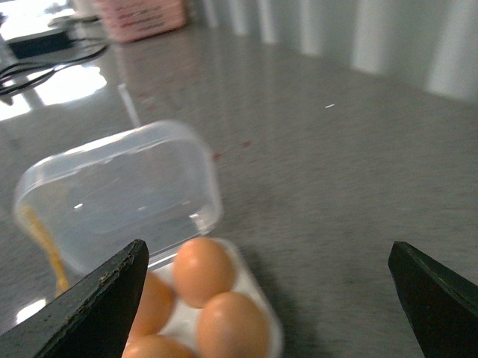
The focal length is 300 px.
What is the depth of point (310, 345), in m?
0.189
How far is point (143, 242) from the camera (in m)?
0.097
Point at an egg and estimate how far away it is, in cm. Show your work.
Location: (233, 326)
Opposite edges: (197, 325), (268, 325)
Apparent size = 268 − 197 = 71 px
True size ≈ 3.7 cm
Distance from the camera = focal length × true size ÷ apparent size = 300 × 3.7 ÷ 71 = 15.6 cm
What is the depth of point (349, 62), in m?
0.530
